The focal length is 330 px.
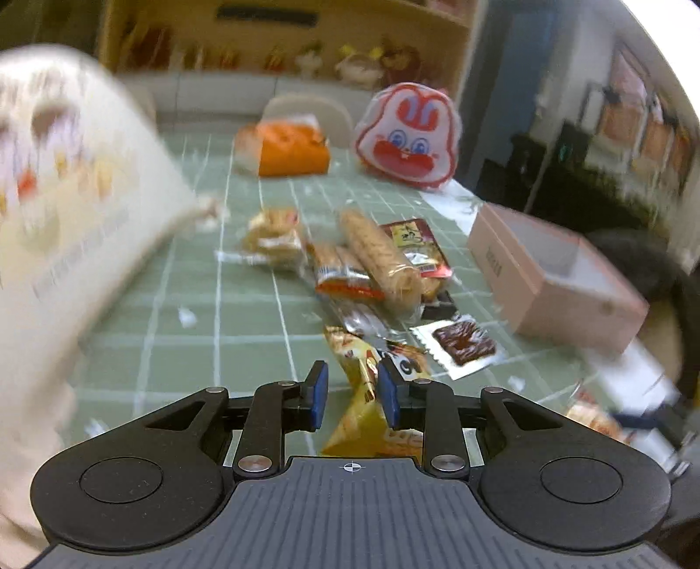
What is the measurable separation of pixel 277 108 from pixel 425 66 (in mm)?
909

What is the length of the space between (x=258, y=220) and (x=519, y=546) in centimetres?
31.7

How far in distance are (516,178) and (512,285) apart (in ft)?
7.25

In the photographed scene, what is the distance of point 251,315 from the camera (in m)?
0.25

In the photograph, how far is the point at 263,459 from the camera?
2.41 inches

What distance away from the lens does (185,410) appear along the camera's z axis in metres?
0.08

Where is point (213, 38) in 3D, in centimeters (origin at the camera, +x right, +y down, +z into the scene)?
(-65.8, -119.7, 112.0)

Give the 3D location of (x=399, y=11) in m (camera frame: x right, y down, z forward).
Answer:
(0.234, -1.349, 1.153)

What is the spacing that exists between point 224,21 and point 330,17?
0.52 meters

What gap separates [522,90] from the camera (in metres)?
2.18

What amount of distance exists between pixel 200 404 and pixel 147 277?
0.739 ft

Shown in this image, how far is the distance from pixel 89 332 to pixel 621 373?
53.2cm

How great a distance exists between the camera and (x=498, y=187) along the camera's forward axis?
2181mm

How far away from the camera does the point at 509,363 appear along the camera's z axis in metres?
0.27

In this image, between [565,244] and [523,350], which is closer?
[523,350]

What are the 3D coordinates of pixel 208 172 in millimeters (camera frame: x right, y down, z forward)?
(-245, -200, 499)

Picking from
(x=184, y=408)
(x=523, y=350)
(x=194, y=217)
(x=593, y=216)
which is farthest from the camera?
(x=593, y=216)

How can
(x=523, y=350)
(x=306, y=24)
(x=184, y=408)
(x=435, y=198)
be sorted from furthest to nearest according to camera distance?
1. (x=306, y=24)
2. (x=435, y=198)
3. (x=523, y=350)
4. (x=184, y=408)

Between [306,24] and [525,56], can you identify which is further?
[525,56]

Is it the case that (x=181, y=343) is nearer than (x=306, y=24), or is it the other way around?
(x=181, y=343)

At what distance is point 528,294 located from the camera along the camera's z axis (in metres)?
0.29

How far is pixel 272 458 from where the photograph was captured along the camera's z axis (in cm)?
6.2

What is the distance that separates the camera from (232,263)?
0.30m
